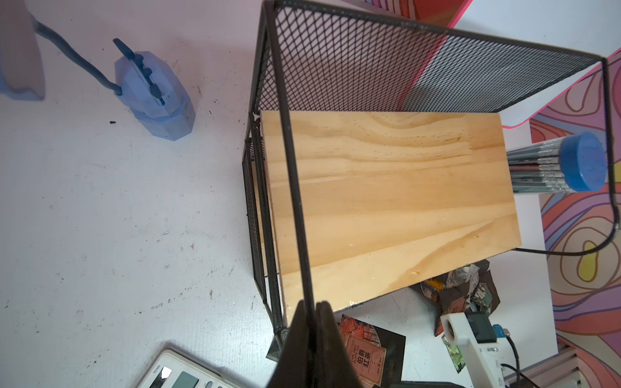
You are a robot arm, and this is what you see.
Input: closest to cam between the shelf at (386,187) and the point at (505,152)?
Output: The shelf at (386,187).
Input: Is the point at (377,284) less than 40 centimeters away from where the picture was taken?
Output: Yep.
Input: When you look at this photo, can you tell me which of the two, the point at (273,32) or the point at (314,232), is positioned farther away from the camera that took it?
Output: The point at (314,232).
